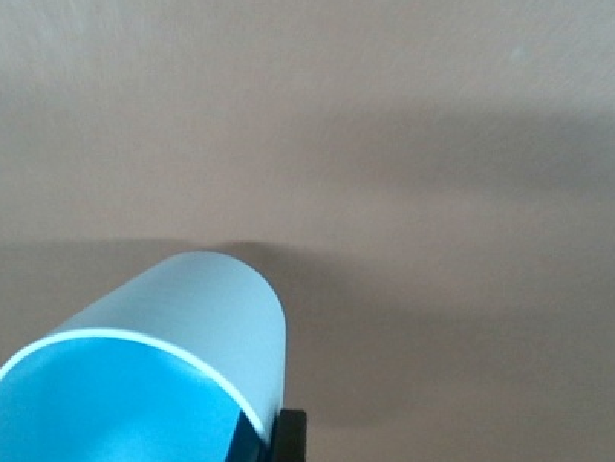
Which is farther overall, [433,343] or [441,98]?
[433,343]

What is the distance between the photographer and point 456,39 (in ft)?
0.724

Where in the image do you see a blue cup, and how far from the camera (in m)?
[144,381], 0.228 m

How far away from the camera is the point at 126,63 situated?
0.221 metres

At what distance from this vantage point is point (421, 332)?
251 millimetres

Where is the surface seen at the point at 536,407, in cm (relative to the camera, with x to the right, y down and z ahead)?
(10.2, 7.9, 26.2)

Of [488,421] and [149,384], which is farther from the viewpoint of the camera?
[488,421]

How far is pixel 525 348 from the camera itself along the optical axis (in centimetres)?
25.4

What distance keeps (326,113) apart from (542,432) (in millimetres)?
172

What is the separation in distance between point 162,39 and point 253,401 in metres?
0.138

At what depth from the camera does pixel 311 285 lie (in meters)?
0.244

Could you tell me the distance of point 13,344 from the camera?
0.249 meters

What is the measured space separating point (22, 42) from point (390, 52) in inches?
5.35

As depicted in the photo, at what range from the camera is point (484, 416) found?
0.262 metres

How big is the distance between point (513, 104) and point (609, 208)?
60mm

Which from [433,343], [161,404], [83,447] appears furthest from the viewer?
[433,343]

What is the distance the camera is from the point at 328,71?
0.223 meters

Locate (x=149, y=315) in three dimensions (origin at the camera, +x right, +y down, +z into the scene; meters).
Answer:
(-0.044, 0.024, 0.164)
